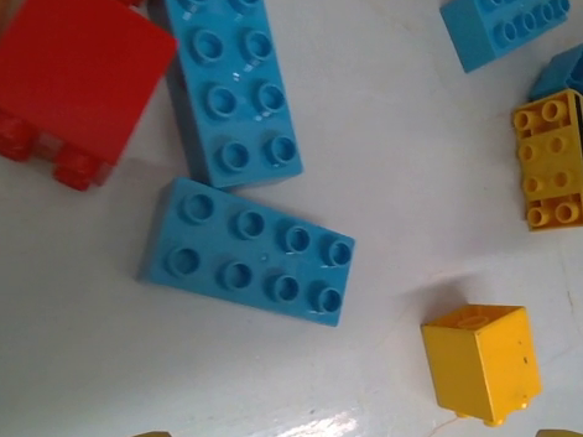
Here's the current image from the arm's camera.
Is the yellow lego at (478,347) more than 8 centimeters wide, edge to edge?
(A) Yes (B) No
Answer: (B) No
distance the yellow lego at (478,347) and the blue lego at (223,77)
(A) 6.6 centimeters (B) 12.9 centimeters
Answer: (B) 12.9 centimeters
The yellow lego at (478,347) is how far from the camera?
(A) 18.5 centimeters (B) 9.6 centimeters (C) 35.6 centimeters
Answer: (A) 18.5 centimeters
